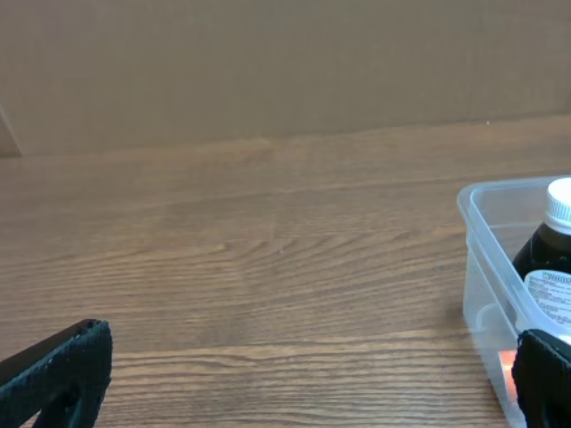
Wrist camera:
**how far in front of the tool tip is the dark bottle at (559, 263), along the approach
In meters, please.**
approx. 0.123 meters

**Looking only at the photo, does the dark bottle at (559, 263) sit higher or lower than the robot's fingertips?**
higher

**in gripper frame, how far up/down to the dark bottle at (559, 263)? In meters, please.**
0.064 meters down

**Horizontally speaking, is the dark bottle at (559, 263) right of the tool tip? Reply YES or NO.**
YES

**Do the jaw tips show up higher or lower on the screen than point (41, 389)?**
higher

